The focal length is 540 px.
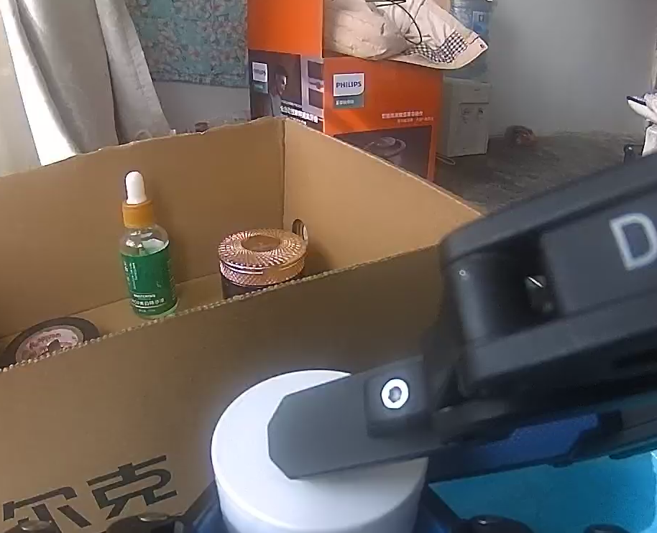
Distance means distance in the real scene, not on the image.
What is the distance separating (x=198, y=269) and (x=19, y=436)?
259 millimetres

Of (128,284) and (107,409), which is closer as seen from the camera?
(107,409)

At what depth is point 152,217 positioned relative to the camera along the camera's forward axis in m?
0.333

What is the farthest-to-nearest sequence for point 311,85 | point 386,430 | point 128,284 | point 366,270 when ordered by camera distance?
point 311,85, point 128,284, point 366,270, point 386,430

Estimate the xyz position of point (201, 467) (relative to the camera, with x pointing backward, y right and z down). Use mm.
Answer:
(-193, -49, 77)

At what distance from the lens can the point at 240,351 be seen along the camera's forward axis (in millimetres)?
177

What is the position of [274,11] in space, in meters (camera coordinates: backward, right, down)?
(-1.478, -0.154, -0.774)

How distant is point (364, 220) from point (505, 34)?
2642 millimetres

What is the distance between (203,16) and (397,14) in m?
0.770

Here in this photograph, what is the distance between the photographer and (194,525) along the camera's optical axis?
10.3cm

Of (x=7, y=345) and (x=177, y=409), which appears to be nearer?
(x=177, y=409)

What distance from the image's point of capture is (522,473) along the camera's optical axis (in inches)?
9.72

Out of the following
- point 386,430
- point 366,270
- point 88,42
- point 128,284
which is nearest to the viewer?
point 386,430

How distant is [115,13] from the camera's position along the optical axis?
1.160 metres

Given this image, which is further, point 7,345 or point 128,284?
point 128,284

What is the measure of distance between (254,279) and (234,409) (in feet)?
0.700

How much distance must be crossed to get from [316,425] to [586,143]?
11.000 feet

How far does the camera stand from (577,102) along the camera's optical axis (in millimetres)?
2951

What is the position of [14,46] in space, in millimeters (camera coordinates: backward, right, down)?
(-999, -694, -538)

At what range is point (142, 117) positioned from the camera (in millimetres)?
1407

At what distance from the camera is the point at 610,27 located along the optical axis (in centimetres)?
281.8

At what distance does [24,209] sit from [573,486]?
36.8 centimetres

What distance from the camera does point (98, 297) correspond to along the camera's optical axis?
1.193ft
